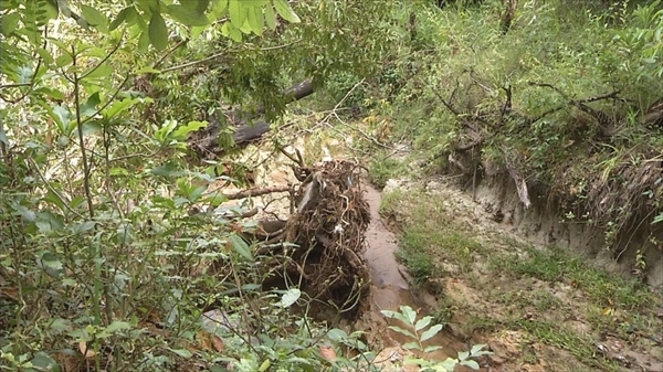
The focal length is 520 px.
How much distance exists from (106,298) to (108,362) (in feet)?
0.54

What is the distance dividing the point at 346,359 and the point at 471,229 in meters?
3.73

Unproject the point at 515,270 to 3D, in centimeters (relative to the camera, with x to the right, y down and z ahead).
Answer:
(140, 65, 398)

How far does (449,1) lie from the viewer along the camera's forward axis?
23.3 feet

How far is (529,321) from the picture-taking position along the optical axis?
11.4ft

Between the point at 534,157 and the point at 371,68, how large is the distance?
1.88 meters

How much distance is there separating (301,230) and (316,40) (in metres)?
1.42

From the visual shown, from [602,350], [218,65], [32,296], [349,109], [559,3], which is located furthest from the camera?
[349,109]

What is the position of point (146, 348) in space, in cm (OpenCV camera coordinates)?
(-38, 34, 108)

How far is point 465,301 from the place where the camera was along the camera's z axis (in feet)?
12.4

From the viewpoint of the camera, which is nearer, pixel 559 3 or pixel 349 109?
pixel 559 3

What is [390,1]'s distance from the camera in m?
2.86

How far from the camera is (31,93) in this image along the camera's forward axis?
1071 mm

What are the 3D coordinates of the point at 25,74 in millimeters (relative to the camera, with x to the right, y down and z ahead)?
(-625, -228, 1067)

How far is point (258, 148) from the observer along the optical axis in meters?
3.63

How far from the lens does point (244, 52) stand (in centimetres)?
239

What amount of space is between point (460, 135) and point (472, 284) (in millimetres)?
1615

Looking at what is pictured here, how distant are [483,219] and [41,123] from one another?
12.8 ft

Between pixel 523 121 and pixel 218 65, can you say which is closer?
pixel 218 65

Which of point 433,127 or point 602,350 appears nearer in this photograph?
point 602,350

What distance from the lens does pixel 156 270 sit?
1143 mm

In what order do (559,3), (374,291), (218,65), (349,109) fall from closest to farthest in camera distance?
(218,65)
(374,291)
(559,3)
(349,109)

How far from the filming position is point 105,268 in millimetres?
1059
